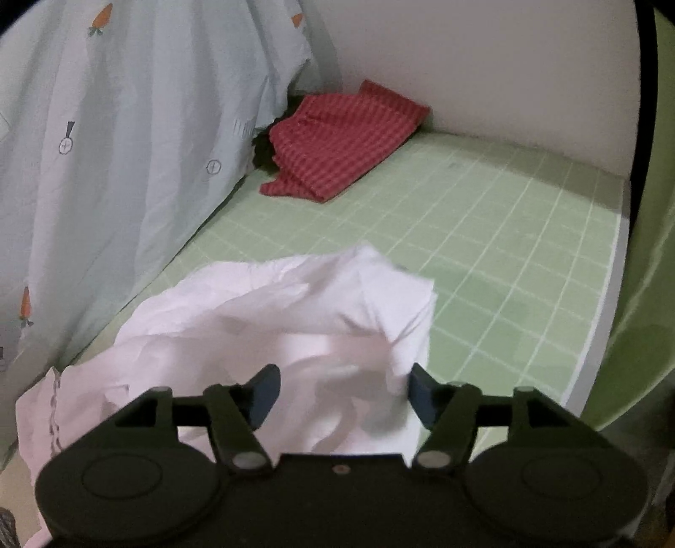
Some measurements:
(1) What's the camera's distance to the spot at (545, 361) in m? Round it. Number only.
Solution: 0.21
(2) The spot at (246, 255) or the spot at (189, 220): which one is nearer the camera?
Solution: spot at (246, 255)
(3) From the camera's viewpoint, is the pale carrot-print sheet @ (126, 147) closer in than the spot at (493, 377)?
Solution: Nope
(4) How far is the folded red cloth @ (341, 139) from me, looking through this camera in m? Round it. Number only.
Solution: 0.48
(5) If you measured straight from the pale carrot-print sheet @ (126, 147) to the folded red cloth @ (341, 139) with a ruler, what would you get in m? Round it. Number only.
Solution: 0.36
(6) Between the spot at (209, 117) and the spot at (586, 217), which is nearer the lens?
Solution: spot at (586, 217)
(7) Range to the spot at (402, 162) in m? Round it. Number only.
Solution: 0.46
